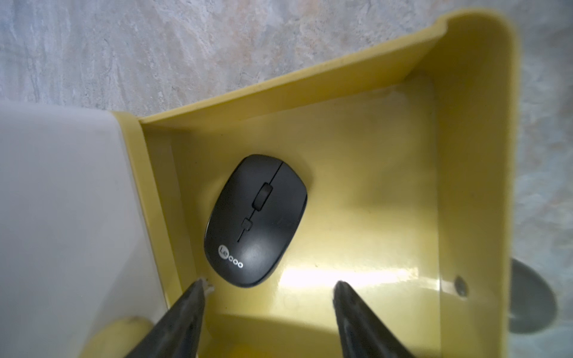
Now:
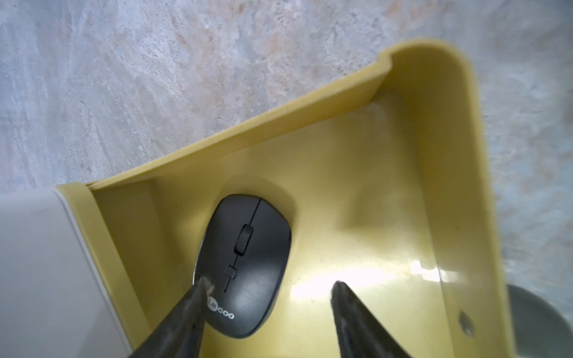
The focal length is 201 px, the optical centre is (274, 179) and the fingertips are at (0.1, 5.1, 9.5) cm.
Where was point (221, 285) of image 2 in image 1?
[235, 235]
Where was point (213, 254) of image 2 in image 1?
[230, 207]
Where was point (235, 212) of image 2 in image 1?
[256, 171]
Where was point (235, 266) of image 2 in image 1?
[250, 219]
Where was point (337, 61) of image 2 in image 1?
[367, 32]
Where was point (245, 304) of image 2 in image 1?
[255, 255]
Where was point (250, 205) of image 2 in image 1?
[272, 166]
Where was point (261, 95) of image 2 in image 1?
[289, 56]
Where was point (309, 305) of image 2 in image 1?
[312, 269]
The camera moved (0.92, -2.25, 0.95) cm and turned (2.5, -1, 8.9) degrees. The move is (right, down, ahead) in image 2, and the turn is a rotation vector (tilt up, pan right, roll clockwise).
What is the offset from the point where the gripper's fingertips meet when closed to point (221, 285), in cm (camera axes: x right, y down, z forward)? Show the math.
In image 1: (235, 235)
Lens distortion: small, but non-square pixels can throw off triangulation
Depth ≈ 14.2 cm
Right of the camera ≈ -3.7 cm
Down from the camera ≈ 7.0 cm
From the fingertips = (right, down, depth) - fingertips = (-3.7, 7.0, 14.2) - (0.1, 5.1, 9.5) = (-3.8, 1.9, 4.7) cm
Between the fingers? no
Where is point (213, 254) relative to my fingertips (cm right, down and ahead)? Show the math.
In image 1: (230, 207)
Lens distortion: small, but non-square pixels can throw off triangulation
Depth ≈ 14.3 cm
Right of the camera ≈ -4.3 cm
Down from the camera ≈ 5.0 cm
From the fingertips = (right, down, depth) - fingertips = (-4.3, 5.0, 14.3) - (0.1, 5.1, 9.5) = (-4.4, -0.1, 4.8) cm
Between the fingers? no
